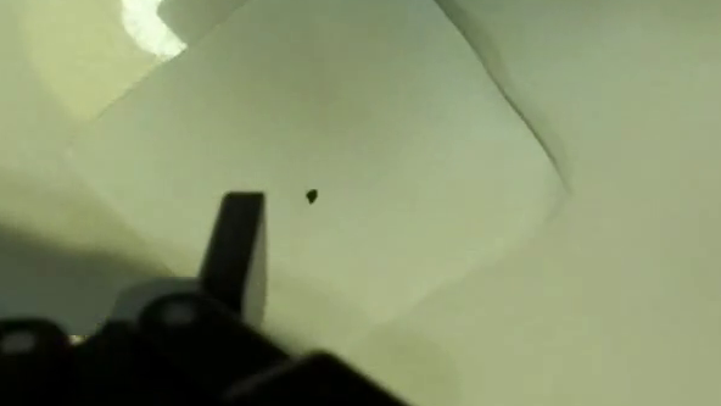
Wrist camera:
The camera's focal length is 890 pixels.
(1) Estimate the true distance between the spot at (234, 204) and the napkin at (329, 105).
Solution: 13.9 centimetres.
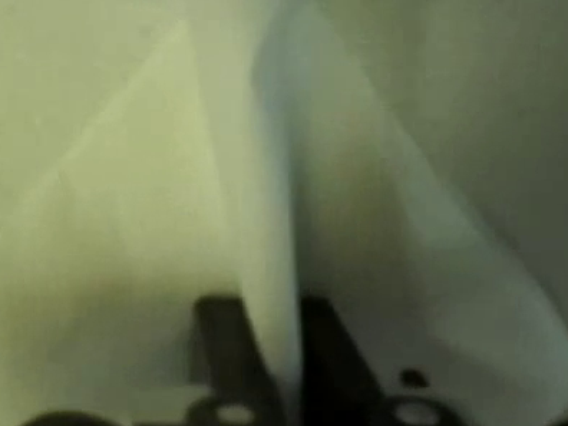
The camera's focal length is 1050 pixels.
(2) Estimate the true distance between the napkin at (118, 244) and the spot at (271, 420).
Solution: 4.4 centimetres.
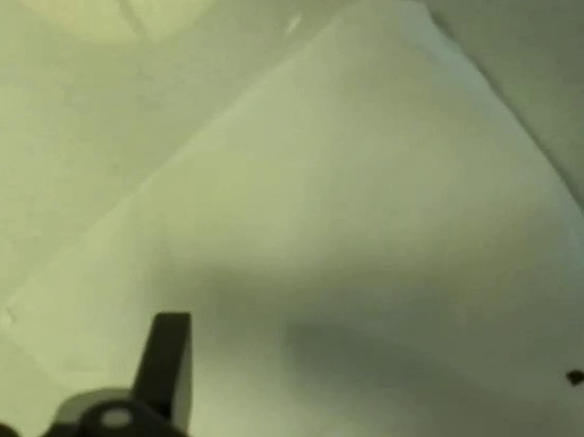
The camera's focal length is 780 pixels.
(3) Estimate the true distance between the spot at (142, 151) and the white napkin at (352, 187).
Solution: 4.8 centimetres.
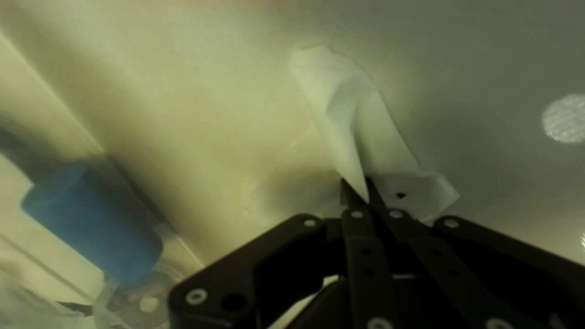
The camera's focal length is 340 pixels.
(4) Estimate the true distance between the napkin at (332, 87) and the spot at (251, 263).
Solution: 7.3 centimetres.
